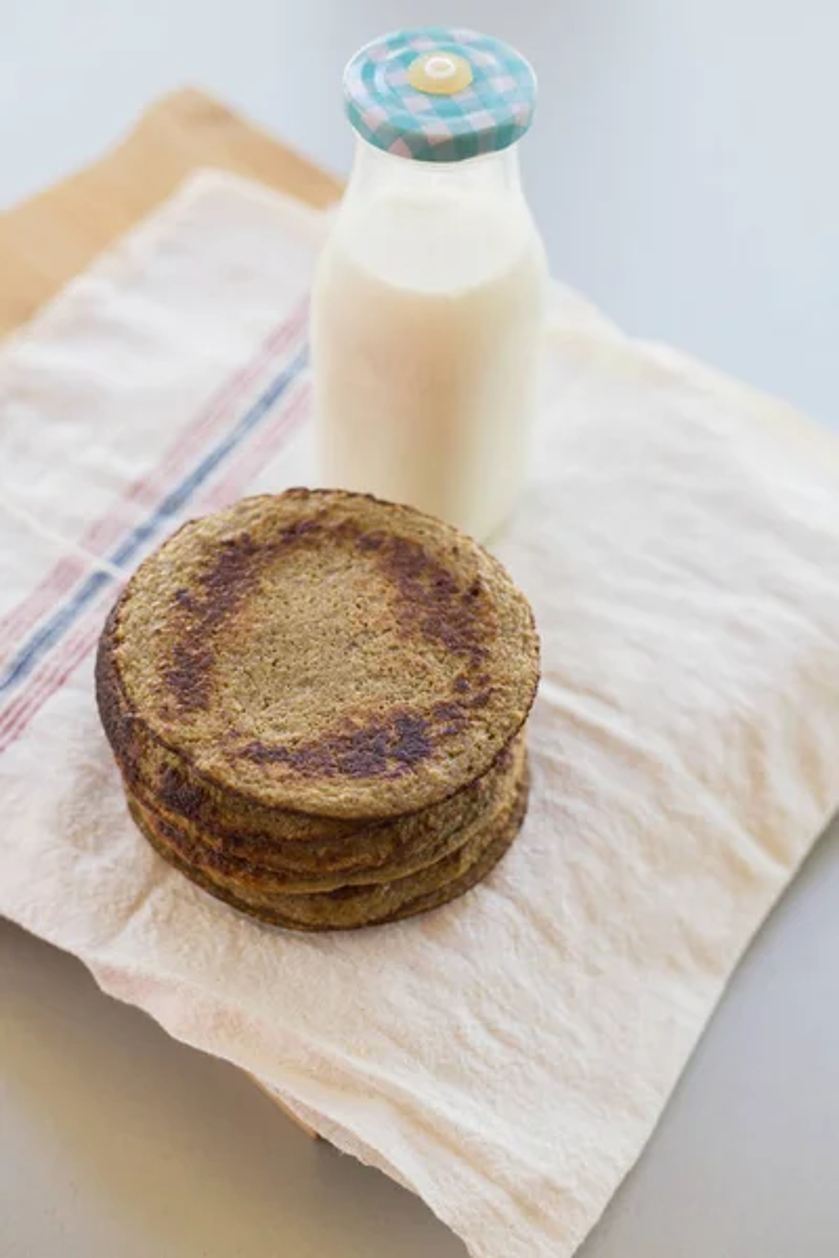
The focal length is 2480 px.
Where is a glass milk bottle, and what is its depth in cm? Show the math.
Location: (431, 284)
Endpoints: (426, 510), (439, 28)
Apparent size = √((439 - 426)² + (510 - 28)²) = 482 px
Physical size ≈ 12.4 cm
Depth = focal length × physical size / apparent size = 2480 × 12.4 / 482 = 63.8 cm
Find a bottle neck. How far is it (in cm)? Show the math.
Location: (433, 172)
Endpoints: (353, 170), (519, 175)
Apparent size = √((519 - 353)² + (175 - 170)²) = 166 px
Physical size ≈ 4.2 cm
Depth = focal length × physical size / apparent size = 2480 × 4.2 / 166 = 62.7 cm
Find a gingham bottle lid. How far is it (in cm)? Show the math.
Location: (439, 93)
Endpoints: (345, 91), (535, 97)
Apparent size = √((535 - 345)² + (97 - 91)²) = 190 px
Physical size ≈ 4.7 cm
Depth = focal length × physical size / apparent size = 2480 × 4.7 / 190 = 61.3 cm
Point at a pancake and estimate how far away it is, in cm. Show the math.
Location: (319, 659)
Endpoints: (97, 667), (538, 659)
Apparent size = √((538 - 97)² + (667 - 659)²) = 441 px
Physical size ≈ 10.8 cm
Depth = focal length × physical size / apparent size = 2480 × 10.8 / 441 = 60.7 cm
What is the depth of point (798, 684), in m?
0.672
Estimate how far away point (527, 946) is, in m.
0.621
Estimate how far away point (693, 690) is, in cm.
66.8
